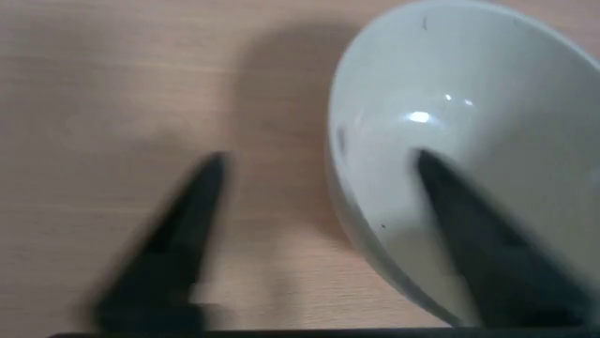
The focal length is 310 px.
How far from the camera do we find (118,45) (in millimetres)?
154

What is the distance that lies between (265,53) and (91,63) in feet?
0.288

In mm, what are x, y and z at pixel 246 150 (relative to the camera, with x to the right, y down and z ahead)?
(-27, -11, 155)

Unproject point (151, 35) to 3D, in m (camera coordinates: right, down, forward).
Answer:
(-0.077, -0.071, 0.158)

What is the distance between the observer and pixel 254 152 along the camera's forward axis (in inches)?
6.12

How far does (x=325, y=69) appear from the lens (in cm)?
17.4

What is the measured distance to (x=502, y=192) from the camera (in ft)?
0.550

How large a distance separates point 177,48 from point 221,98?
1.40 inches

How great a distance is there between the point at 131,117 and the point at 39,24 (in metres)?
0.065

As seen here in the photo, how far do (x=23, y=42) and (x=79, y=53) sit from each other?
0.025 meters

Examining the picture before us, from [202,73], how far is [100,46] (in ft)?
0.171

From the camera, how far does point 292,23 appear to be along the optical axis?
0.182 m

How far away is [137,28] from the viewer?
0.518 feet

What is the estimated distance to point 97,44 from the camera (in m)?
0.153

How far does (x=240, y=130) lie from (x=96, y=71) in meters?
0.077

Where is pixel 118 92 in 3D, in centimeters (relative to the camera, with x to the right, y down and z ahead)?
(-8.9, -3.9, 15.0)

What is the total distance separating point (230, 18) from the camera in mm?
173

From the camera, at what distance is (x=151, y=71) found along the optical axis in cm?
15.3
